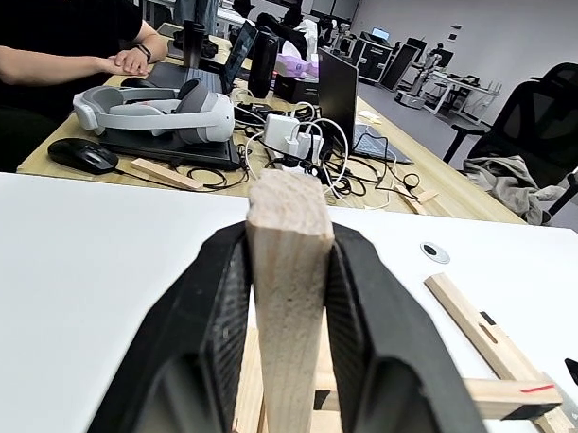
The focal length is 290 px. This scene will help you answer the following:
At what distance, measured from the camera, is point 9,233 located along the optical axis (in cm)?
33.4

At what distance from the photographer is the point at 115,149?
0.531 metres

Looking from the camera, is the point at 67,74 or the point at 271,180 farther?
the point at 67,74

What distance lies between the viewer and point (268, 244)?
0.077 m

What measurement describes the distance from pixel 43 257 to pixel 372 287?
39.7cm

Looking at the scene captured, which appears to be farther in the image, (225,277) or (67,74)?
(67,74)

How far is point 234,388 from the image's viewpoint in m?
0.068

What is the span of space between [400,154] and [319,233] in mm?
1029

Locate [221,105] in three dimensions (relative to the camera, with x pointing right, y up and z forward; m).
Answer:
(-0.135, 0.224, 0.581)

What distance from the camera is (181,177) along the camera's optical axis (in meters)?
0.523

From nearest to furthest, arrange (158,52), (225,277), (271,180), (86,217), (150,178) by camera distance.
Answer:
(225,277), (271,180), (86,217), (150,178), (158,52)

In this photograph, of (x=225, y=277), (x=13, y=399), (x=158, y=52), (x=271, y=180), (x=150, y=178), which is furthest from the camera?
(x=158, y=52)

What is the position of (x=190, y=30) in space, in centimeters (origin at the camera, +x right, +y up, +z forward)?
(-36.8, 69.6, 108.7)

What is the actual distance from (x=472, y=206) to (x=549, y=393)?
687 millimetres

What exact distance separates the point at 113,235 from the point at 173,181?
160 mm

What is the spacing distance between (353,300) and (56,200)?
1.554ft

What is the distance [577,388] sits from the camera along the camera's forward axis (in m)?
0.392

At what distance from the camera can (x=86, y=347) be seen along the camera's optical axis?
268 mm

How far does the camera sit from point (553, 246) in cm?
74.2

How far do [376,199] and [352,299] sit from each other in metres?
0.675

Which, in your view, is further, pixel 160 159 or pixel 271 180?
pixel 160 159

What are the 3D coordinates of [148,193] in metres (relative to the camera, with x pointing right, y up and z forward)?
(-0.227, 0.037, 0.462)

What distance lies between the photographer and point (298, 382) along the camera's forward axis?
10.6 cm
